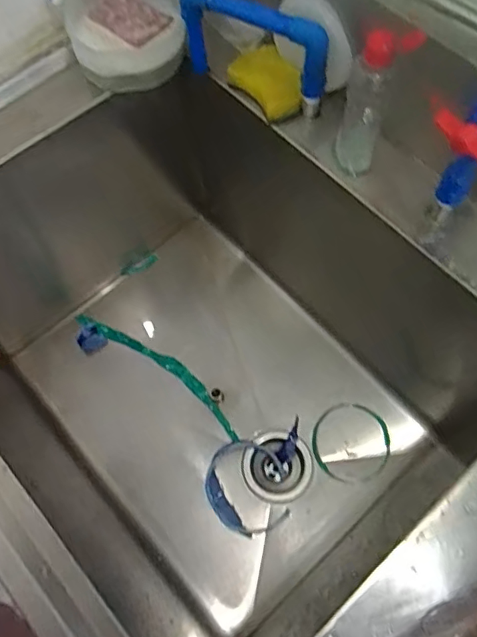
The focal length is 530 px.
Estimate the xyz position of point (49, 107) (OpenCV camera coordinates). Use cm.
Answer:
(-23.8, -26.5, 67.0)

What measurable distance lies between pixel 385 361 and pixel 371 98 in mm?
664

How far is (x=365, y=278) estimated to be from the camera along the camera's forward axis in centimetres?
110.8

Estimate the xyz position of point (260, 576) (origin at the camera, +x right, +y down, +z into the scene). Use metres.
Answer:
(0.034, 0.391, 0.798)

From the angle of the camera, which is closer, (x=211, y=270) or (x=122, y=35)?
(x=122, y=35)

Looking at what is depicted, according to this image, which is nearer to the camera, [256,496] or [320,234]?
[256,496]

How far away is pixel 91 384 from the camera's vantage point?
38.91 inches

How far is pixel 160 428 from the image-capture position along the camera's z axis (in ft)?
3.125

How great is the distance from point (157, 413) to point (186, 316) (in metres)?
0.197

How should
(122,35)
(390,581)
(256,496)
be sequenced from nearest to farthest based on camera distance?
(390,581)
(122,35)
(256,496)

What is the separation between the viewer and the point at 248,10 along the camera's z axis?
1.909ft

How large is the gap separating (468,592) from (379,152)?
1.695ft

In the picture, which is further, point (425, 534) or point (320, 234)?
point (320, 234)

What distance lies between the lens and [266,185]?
1031 mm

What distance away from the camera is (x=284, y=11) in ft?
1.958

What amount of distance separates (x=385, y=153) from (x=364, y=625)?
0.541 m

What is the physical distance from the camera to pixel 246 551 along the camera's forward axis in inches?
31.93

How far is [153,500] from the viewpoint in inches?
35.14

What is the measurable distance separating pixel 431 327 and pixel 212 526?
56.3 cm

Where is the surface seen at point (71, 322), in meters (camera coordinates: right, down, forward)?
(-0.305, 0.007, 0.974)

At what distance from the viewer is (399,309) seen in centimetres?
107.7

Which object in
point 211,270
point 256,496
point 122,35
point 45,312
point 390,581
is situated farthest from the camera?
point 211,270

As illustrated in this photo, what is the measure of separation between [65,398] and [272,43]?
69.4cm
